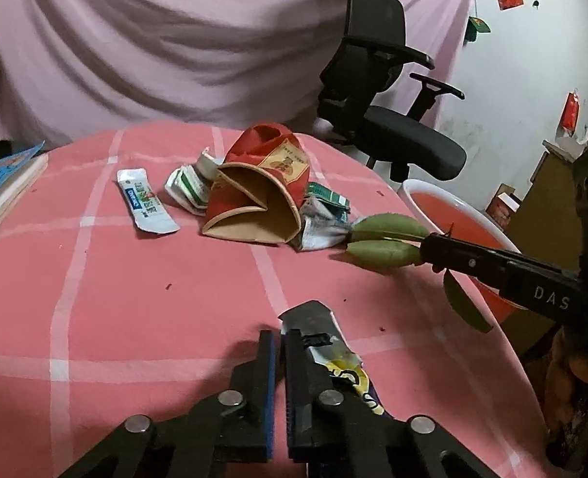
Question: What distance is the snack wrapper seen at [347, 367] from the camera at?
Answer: 10.7 cm.

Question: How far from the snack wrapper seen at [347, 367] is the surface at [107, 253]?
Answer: 13.7 cm.

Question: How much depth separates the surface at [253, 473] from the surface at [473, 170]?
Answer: 168.2 cm.

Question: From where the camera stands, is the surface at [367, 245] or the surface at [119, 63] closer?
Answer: The surface at [367, 245].

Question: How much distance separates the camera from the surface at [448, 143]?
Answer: 88.2 cm.

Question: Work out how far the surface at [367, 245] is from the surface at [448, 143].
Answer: 90.3 cm.

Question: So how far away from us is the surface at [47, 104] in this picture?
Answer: 60.6 cm.

